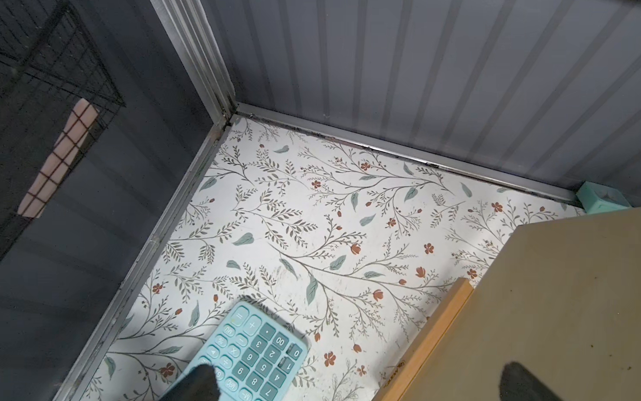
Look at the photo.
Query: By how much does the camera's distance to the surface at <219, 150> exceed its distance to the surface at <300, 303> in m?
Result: about 0.130 metres
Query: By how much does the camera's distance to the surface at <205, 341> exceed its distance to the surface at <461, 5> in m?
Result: about 0.080 metres
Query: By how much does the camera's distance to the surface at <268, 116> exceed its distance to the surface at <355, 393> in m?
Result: about 0.213 metres
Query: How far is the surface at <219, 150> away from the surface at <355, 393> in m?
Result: about 0.429 metres
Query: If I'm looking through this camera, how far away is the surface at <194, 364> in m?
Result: about 0.378 metres
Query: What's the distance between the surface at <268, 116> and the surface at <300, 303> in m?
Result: about 0.335 metres
